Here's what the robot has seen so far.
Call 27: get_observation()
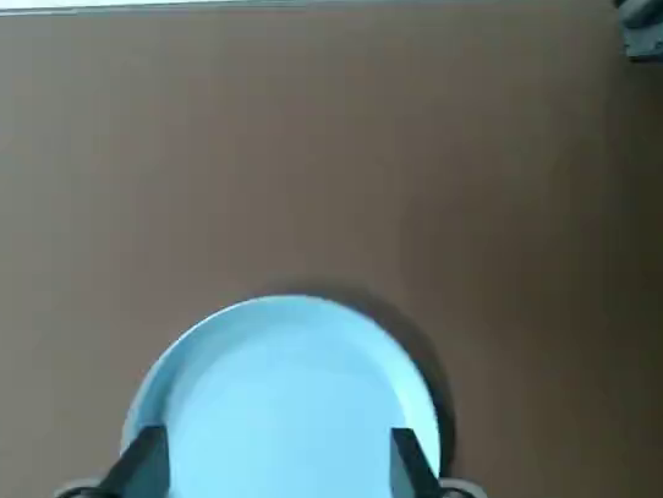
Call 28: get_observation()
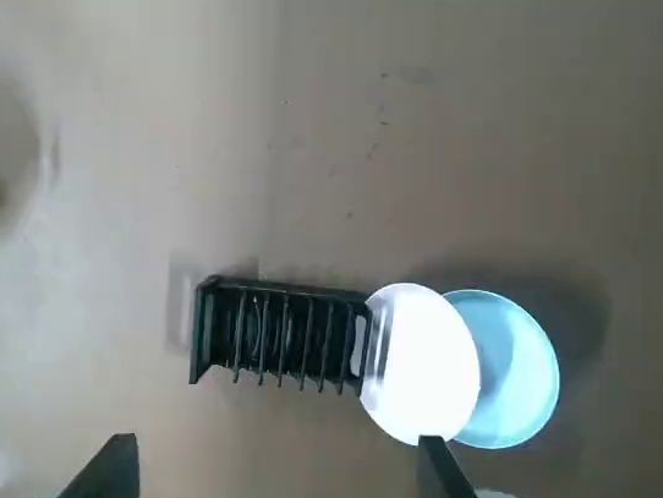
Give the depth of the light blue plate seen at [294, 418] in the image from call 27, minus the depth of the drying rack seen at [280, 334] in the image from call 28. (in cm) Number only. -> -30.1
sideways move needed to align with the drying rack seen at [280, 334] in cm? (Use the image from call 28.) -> left: 2.7
